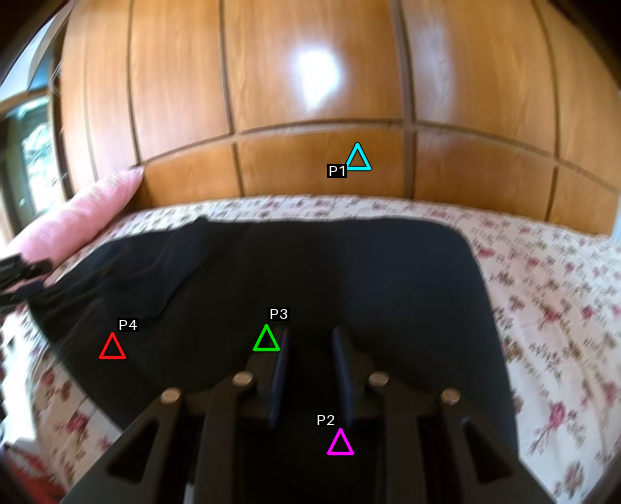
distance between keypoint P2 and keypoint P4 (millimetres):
169
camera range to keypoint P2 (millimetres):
79
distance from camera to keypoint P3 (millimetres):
124
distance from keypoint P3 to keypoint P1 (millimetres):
409
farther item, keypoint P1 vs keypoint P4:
keypoint P1
